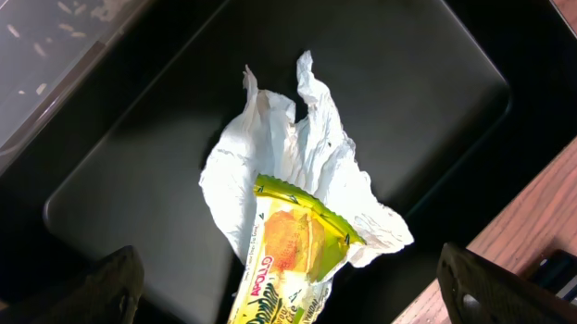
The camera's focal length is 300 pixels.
Looking at this photo, what's the depth of the shallow black tub at x=130, y=181? Use cm. Leave out the unit. 16.6
Report the point-to-point distance between point x=421, y=75 and the shallow black tub at x=130, y=181. Use cm. Leave out the unit. 18.0
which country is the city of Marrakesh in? Marrakesh is in Morocco.
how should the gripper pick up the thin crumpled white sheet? Pinch a raised fold gently
Report the depth value at point x=421, y=75. Use cm. Leave out the unit. 18.0
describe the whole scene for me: A black tray on a reddish-brown wood-look surface holds a crumpled white sheet and a yellow and green packet with printed lettering. Part of a translucent container shows at the top left. Two dark gripper fingers come in from the lower left and lower right.
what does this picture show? A crumpled white tissue-like sheet and a shiny yellow and green printed packet sit in a black tray, with dark gripper fingers at the edges of the view.
